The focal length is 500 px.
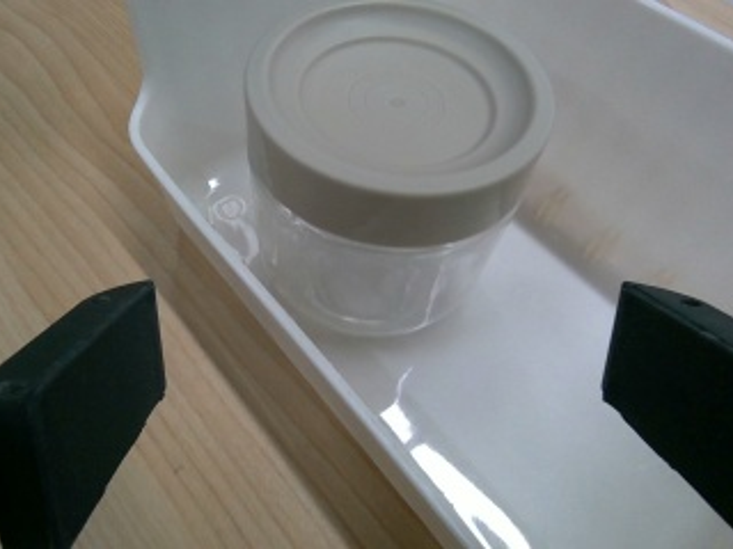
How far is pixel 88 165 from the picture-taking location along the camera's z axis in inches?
8.60

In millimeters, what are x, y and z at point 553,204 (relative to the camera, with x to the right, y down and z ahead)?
(78, -29, 212)

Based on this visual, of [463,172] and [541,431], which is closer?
[463,172]

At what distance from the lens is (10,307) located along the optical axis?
0.585 feet

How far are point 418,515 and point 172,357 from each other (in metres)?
0.10

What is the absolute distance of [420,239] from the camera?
4.71 inches

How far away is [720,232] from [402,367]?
0.12 meters

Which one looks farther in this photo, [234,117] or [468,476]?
[234,117]

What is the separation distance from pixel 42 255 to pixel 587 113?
0.716 feet

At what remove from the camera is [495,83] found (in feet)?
0.44

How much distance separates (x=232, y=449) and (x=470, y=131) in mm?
122

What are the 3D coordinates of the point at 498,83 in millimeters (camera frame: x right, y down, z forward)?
(35, -51, 133)

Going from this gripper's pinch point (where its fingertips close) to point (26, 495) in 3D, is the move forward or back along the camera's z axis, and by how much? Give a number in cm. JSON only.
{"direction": "back", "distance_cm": 5.5}

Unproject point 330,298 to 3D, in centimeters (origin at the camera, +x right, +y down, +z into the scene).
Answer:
(-1.2, 0.8, 16.0)

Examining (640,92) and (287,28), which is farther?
(640,92)

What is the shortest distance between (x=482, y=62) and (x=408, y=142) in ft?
0.12

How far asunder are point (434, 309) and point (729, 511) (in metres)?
0.11

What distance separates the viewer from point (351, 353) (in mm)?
181

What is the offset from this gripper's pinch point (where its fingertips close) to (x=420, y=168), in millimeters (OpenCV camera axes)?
(10, -31, 5)

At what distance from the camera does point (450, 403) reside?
17.5 centimetres

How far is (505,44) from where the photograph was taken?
0.14 metres

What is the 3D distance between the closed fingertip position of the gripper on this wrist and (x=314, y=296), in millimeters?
54

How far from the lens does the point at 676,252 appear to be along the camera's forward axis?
0.19m

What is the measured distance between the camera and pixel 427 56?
141mm

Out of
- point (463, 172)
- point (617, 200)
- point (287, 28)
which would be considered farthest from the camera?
point (617, 200)

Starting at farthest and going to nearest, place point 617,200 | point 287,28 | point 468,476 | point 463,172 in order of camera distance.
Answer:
point 617,200, point 468,476, point 287,28, point 463,172

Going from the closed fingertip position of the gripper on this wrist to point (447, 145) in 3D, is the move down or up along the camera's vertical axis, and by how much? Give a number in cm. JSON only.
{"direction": "up", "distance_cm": 3.8}
